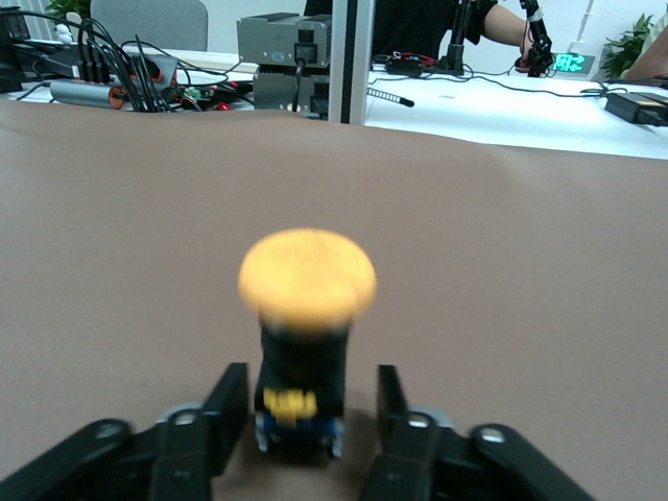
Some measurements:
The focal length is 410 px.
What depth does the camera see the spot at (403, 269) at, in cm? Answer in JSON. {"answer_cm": 24.9}
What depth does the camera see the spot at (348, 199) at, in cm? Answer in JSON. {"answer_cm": 33.3}
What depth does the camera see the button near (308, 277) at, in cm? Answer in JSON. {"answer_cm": 11.3}
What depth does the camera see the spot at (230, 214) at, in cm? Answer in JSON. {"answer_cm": 30.2}
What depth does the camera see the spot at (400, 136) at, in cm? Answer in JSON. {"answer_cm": 49.0}
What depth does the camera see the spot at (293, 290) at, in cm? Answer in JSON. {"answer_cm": 10.9}
